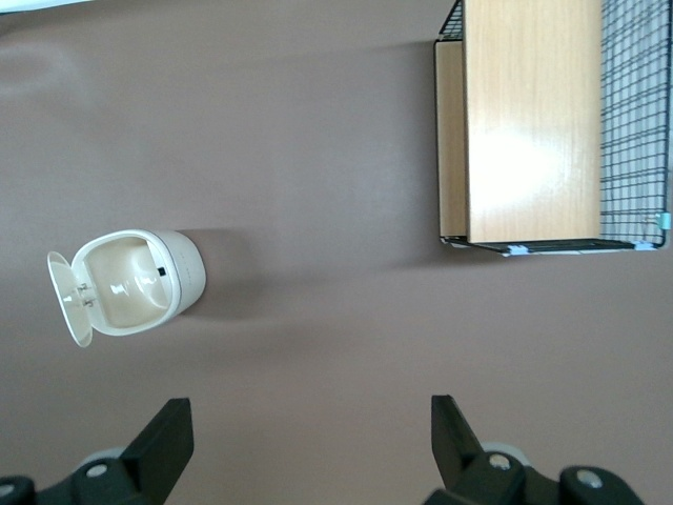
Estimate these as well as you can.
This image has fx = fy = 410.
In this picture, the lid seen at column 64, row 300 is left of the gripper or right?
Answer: Left
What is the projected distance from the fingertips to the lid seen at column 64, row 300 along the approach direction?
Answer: 29.0 cm
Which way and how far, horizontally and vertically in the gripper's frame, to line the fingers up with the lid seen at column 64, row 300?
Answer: Left by 30.1 cm, then down by 3.7 cm
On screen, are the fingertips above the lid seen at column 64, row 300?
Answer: No
